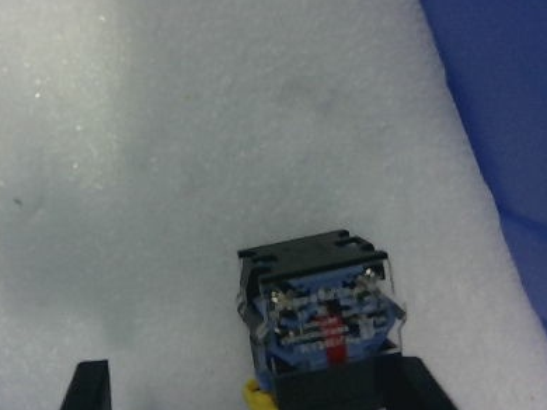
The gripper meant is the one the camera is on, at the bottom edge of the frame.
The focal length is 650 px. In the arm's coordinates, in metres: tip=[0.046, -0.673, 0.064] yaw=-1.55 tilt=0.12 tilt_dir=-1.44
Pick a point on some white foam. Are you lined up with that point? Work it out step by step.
White foam: pixel (166, 66)
Going straight down, the gripper lands at: (227, 345)
Gap right in the image ≈ -0.015 m
Gap up in the image ≈ 0.080 m
Image right, in the arm's axes = (cos(yaw), sin(yaw)) = (cos(-1.55), sin(-1.55)) = (0.021, -1.000)
Image up, in the arm's axes = (-sin(yaw), cos(yaw)) = (1.000, 0.021)
Move = gap right × image right + gap up × image up = -0.015 × (0.021, -1.000) + 0.080 × (1.000, 0.021) = (0.080, 0.017) m
New position = tip + move = (0.046, -0.673) + (0.080, 0.017) = (0.126, -0.656) m
Distance to move = √(0.080² + 0.017²) = 0.082 m
Lined up (within 0.02 m)? 0.082 ≥ 0.02, so no
